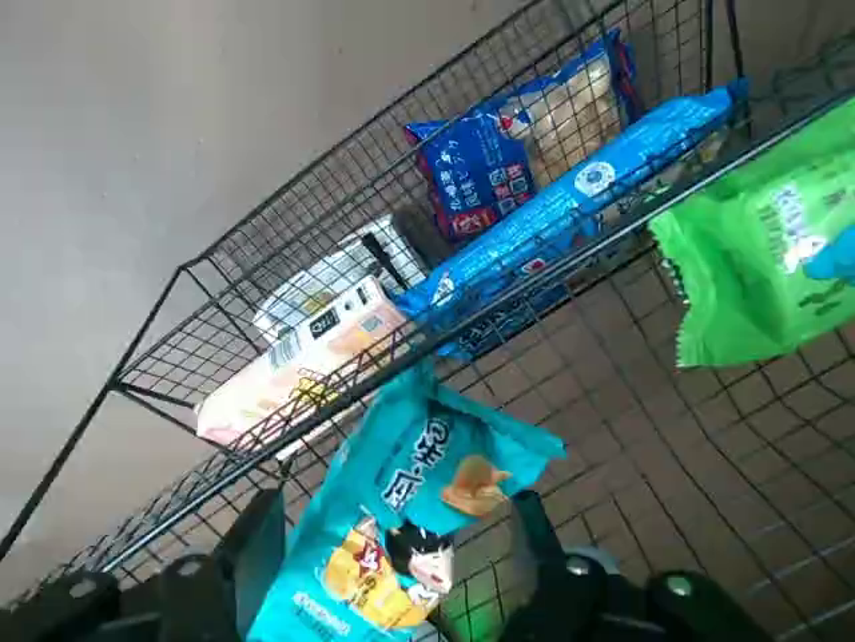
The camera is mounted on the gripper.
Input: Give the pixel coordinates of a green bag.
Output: <763, 261>
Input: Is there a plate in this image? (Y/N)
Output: N
